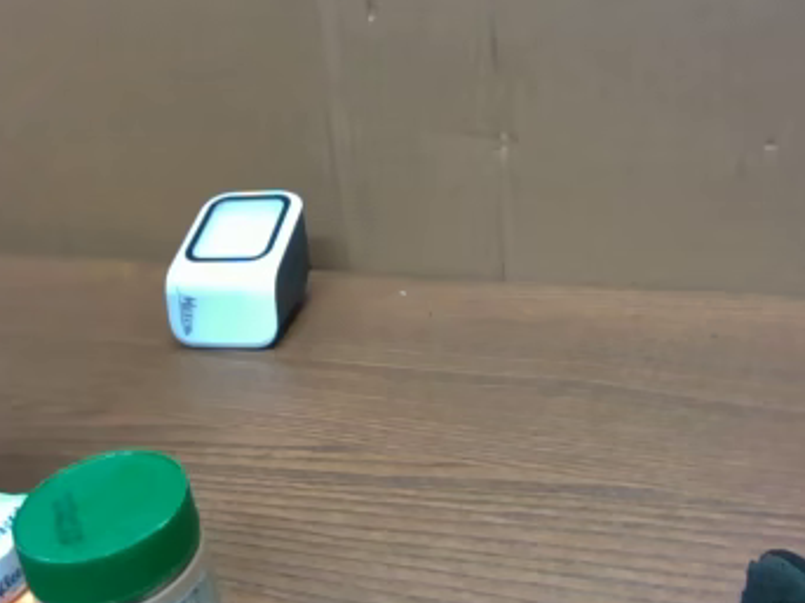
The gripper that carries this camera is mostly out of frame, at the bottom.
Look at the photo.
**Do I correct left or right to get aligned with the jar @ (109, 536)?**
Left

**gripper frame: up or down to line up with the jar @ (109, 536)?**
Down

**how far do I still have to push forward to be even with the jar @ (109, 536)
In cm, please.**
Roughly 14 centimetres

